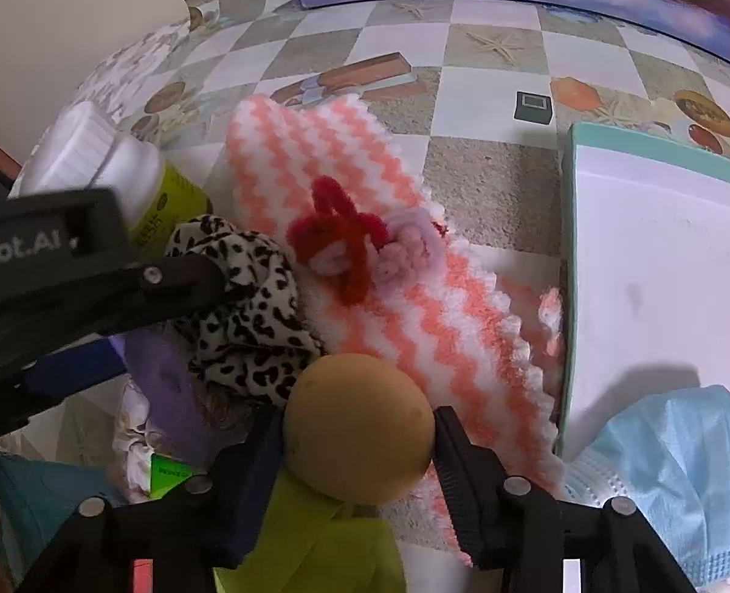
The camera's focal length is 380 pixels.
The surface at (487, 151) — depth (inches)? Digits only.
6.6

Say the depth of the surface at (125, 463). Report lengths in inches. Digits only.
5.3

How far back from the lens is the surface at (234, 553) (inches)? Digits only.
2.3

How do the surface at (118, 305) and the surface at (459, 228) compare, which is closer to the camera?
surface at (118, 305)

